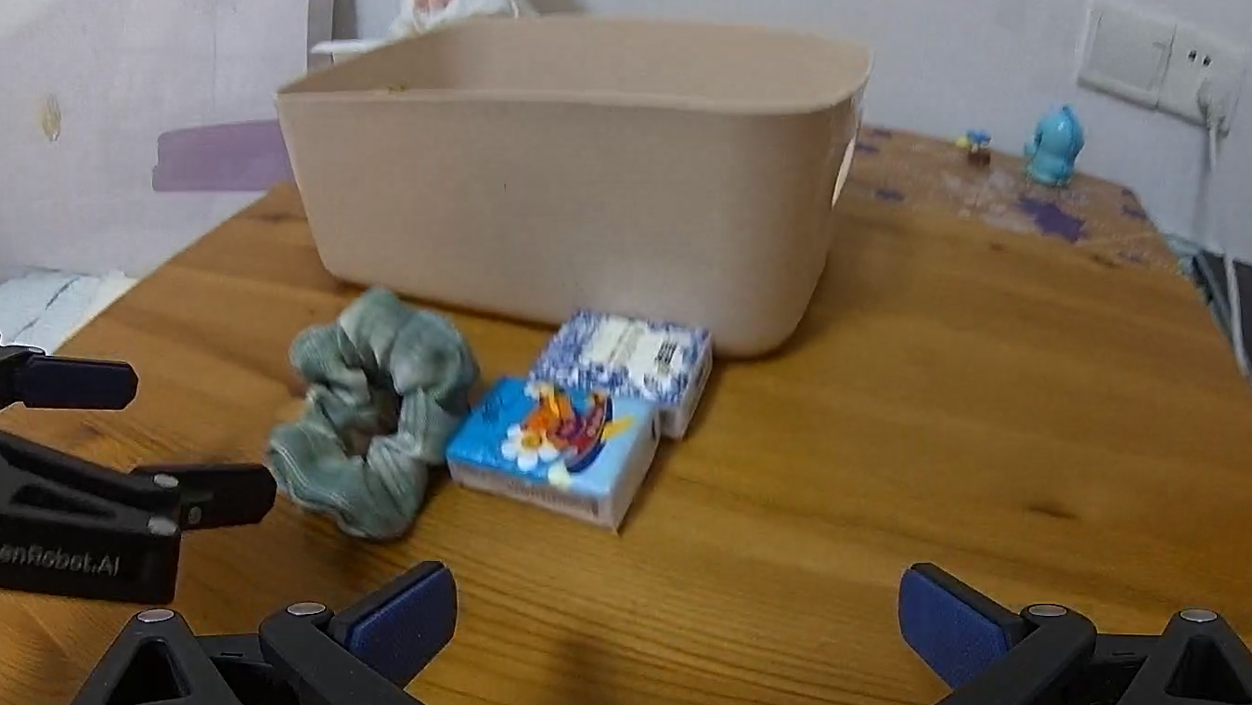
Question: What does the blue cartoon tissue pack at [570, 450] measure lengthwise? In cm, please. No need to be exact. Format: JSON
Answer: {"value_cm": 7}

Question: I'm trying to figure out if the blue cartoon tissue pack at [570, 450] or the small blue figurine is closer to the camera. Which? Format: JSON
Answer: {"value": "blue cartoon tissue pack"}

